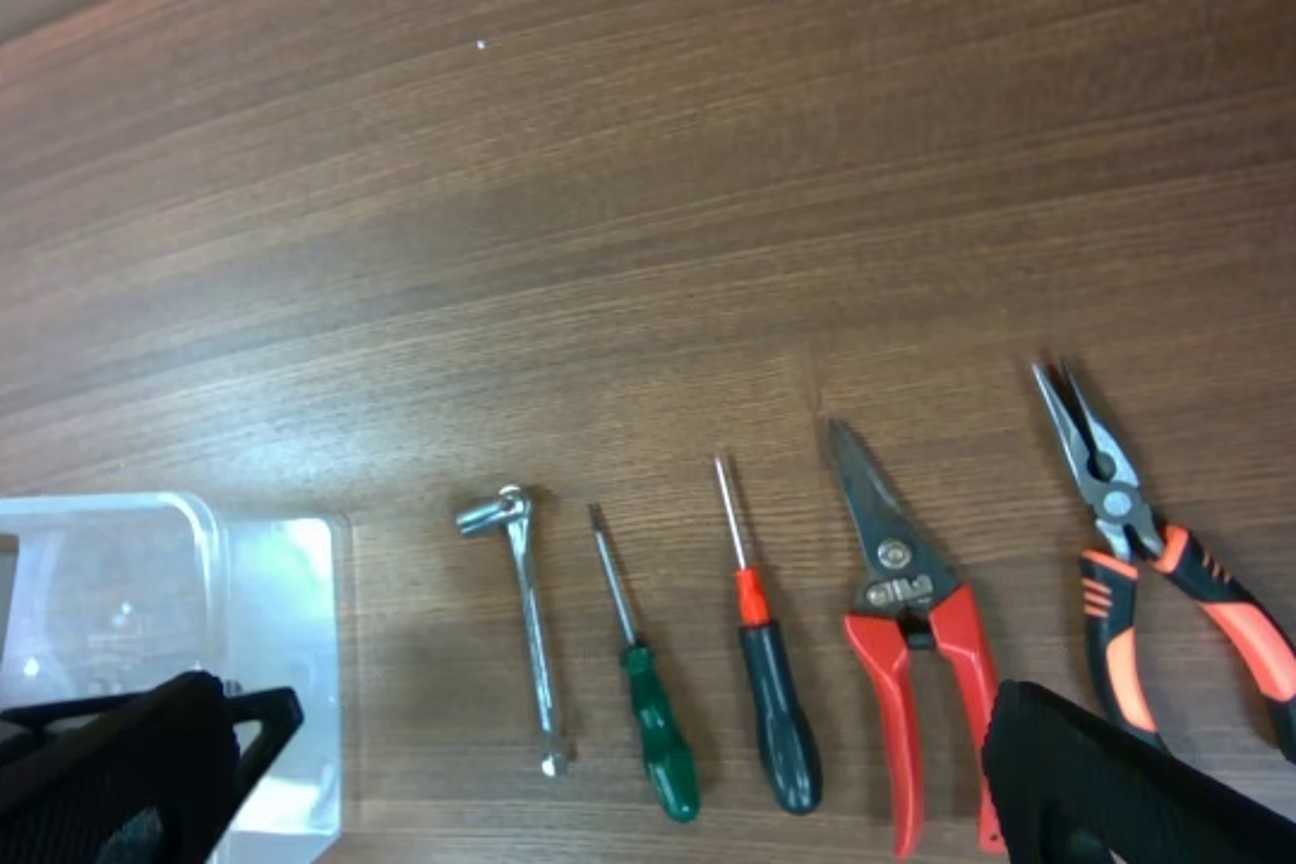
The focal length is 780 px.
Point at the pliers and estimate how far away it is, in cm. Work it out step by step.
Pixel: (913, 603)
Endpoints: (850, 642), (977, 614)
Size in pixels = √((977 - 850)² + (642 - 614)²) = 130 px
Real size ≈ 4.8 cm
Depth = focal length × real size / size in pixels = 780 × 4.8 / 130 = 28.8 cm
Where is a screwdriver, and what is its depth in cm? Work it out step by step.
Pixel: (786, 735)
Endpoints: (715, 459), (803, 811)
Size in pixels = √((803 - 715)² + (811 - 459)²) = 363 px
Real size ≈ 14.5 cm
Depth = focal length × real size / size in pixels = 780 × 14.5 / 363 = 31.2 cm
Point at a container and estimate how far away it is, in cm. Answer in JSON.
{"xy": [171, 586], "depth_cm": 41.6}
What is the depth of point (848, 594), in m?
0.322
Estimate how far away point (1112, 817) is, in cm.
7.2
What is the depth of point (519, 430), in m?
0.368
